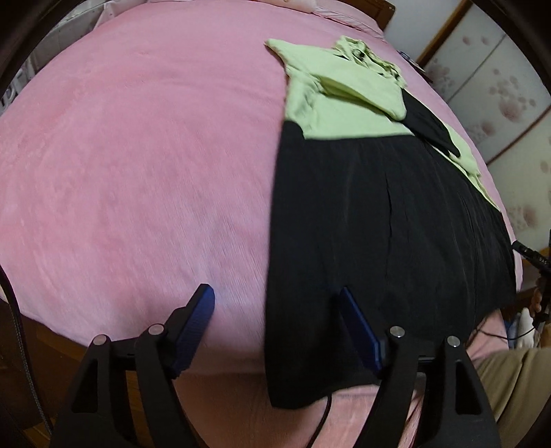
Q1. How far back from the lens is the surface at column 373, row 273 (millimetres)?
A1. 149 mm

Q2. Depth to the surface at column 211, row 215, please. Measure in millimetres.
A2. 139 mm

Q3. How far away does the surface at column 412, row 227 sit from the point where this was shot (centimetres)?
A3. 18.1 cm

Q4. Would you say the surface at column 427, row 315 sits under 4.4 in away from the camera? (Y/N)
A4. N

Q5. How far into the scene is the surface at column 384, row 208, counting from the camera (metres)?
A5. 0.178 m

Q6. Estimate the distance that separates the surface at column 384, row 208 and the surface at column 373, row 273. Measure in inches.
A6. 2.6 in

